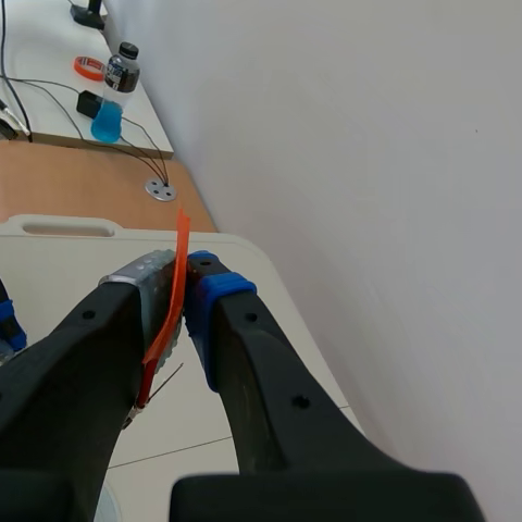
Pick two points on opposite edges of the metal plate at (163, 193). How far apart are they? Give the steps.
Physical size ≈ 7.3 cm
Opposite edges: (145, 184), (175, 197)
Size in the image = √((175 - 145)² + (197 - 184)²) = 33 px
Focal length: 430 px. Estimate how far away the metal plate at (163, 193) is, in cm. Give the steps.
Depth = focal length × physical size / size in the image = 430 × 7.3 / 33 = 95.1 cm
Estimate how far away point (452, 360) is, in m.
0.532
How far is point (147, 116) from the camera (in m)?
1.136
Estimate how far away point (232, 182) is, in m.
0.913
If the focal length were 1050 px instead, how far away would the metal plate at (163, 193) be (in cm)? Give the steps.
Depth = focal length × physical size / size in the image = 1050 × 7.3 / 33 = 232.3 cm
